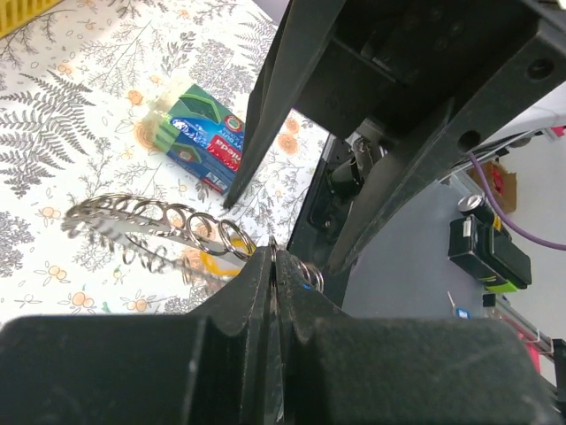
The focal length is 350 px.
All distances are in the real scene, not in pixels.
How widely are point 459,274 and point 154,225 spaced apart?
647mm

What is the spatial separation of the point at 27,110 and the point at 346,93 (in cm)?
36.3

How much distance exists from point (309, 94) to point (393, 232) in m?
0.53

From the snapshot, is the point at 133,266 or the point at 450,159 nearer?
the point at 450,159

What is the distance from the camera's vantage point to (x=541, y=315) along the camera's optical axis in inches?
78.84

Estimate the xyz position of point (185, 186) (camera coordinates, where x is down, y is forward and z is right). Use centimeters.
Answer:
(-3.8, 44.6, -11.7)

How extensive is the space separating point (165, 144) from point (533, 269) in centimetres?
251.8

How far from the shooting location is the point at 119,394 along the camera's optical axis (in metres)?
0.03

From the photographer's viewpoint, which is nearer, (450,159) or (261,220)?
(450,159)

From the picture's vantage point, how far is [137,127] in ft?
1.43

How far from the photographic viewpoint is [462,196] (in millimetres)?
854

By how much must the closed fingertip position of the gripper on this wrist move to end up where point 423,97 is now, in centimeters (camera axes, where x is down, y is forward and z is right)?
(-7.5, 1.7, 7.2)

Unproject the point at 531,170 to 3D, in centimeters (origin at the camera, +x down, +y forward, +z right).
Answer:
(-33.7, 255.9, 191.1)

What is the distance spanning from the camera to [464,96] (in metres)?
0.14

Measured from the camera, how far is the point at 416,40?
14.5 cm

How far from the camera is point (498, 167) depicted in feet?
8.54

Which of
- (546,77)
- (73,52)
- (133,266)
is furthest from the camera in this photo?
(73,52)

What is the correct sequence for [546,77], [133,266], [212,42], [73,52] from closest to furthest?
[546,77] → [133,266] → [73,52] → [212,42]

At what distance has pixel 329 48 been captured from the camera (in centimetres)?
16.2

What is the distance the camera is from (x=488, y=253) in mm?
703

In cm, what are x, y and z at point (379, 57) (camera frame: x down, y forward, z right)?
(-7.2, 15.7, 4.7)

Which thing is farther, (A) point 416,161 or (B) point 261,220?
(B) point 261,220

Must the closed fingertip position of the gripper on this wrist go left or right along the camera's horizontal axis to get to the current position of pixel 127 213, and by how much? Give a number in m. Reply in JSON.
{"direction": "left", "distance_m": 0.164}

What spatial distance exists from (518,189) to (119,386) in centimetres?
313.8

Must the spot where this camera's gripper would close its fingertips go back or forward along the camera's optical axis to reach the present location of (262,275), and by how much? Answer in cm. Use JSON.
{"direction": "back", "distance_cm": 4.1}

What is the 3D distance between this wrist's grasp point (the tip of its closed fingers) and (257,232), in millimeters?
338

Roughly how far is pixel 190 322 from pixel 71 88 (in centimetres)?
46.0
